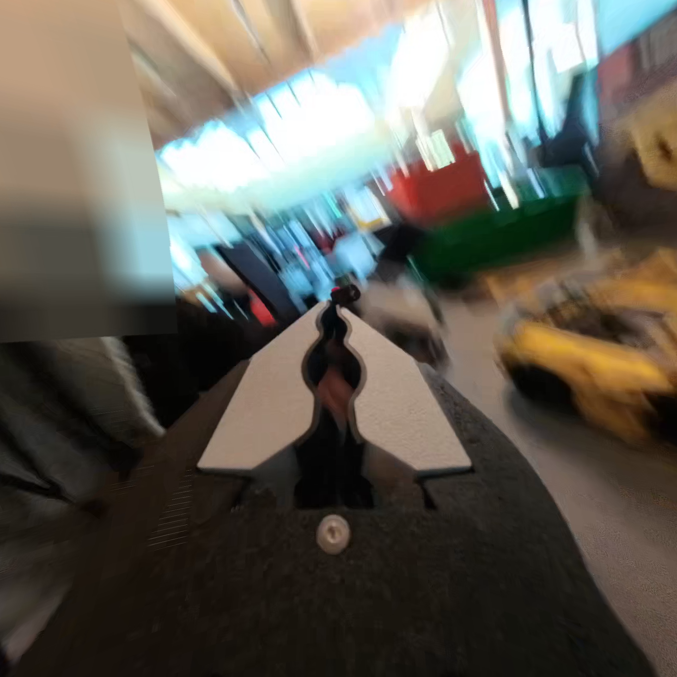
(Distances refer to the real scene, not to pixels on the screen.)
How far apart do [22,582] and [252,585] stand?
1.017 feet

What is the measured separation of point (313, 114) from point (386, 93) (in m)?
1.13

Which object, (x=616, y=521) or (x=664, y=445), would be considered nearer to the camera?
(x=616, y=521)

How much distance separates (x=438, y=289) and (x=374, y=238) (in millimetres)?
330

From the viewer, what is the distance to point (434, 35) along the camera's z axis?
4003 mm

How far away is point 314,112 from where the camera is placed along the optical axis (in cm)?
437.2

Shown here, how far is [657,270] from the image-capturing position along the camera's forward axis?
304 millimetres

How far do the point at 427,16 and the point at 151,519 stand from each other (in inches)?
237.33

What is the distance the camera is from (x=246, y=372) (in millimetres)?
92

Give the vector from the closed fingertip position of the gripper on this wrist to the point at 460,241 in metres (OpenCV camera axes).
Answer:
(0.216, -0.156, 0.348)

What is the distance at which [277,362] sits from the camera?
3.80 inches

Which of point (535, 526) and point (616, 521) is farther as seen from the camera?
point (616, 521)

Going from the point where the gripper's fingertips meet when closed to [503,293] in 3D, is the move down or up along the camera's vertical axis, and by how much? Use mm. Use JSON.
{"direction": "up", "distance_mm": 52}

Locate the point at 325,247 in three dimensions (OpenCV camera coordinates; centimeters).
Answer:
(-14.1, -100.1, 311.8)

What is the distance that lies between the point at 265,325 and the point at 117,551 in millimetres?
404

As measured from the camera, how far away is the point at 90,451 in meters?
0.25

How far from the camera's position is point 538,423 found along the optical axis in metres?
0.21

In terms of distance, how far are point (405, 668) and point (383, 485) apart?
36 mm

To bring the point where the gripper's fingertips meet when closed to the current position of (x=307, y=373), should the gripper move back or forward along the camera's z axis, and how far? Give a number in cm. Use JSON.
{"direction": "back", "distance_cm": 6.0}

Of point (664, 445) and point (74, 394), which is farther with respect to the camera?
point (74, 394)

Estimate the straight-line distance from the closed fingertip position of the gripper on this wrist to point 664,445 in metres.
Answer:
0.21

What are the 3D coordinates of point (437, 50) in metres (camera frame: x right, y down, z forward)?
(1.414, -4.131, 4.075)

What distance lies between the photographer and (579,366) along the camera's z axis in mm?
185

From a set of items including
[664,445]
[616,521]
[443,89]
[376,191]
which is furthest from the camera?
[443,89]

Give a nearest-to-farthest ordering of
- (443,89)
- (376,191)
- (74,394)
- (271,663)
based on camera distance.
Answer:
1. (271,663)
2. (74,394)
3. (376,191)
4. (443,89)

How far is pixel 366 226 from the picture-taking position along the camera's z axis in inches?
125.56

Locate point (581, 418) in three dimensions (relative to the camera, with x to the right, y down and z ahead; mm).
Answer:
(175, 58, 204)
